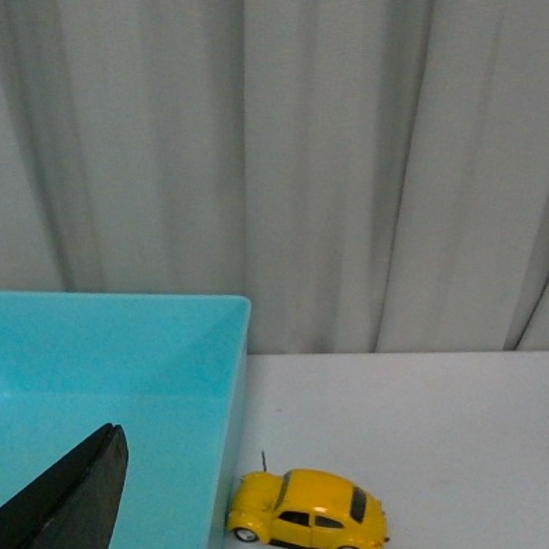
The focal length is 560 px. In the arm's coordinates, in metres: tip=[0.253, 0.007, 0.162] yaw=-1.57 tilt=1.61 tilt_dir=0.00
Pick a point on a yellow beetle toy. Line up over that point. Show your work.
Yellow beetle toy: pixel (309, 514)
Going straight down, the gripper lands: below the picture
Offset right in the picture ≈ 0.008 m
Offset up in the picture ≈ 0.172 m
Picture right, in the arm's axes = (cos(yaw), sin(yaw)) = (cos(-1.57), sin(-1.57)) = (0.001, -1.000)
Picture up, in the arm's axes = (-sin(yaw), cos(yaw)) = (1.000, 0.001)
Move = offset right × picture right + offset up × picture up = 0.008 × (0.001, -1.000) + 0.172 × (1.000, 0.001) = (0.172, -0.008) m
Goal = tip + move = (0.253, 0.007) + (0.172, -0.008) = (0.425, -0.001) m
Distance to move = √(0.172² + (-0.008)²) = 0.172 m
Lined up to begin with (within 0.02 m)? 0.172 ≥ 0.02, so no
